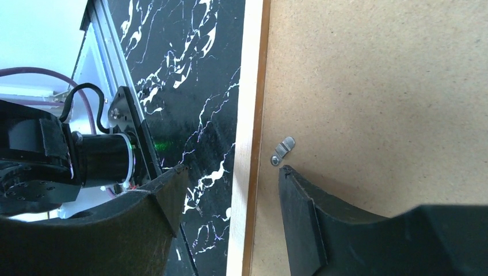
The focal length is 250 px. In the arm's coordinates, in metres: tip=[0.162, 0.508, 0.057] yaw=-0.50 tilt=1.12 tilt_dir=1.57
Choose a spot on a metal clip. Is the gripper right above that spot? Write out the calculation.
Metal clip: at (283, 150)
Spot straight below the gripper: (254, 168)
Offset right in the image ≈ 0.020 m
Offset up in the image ≈ 0.011 m
Image right, in the arm's axes = (cos(yaw), sin(yaw)) = (cos(-0.50), sin(-0.50)) = (0.878, -0.479)
Image up, in the arm's axes = (-sin(yaw), cos(yaw)) = (0.479, 0.878)
Move = offset right × image right + offset up × image up = 0.020 × (0.878, -0.479) + 0.011 × (0.479, 0.878) = (0.023, 0.000) m
Target = tip + move = (0.162, 0.508) + (0.023, 0.000) = (0.185, 0.508) m
Distance to move = √(0.023² + 0.000²) = 0.023 m
Lined up (within 0.02 m)? 0.023 ≥ 0.02, so no
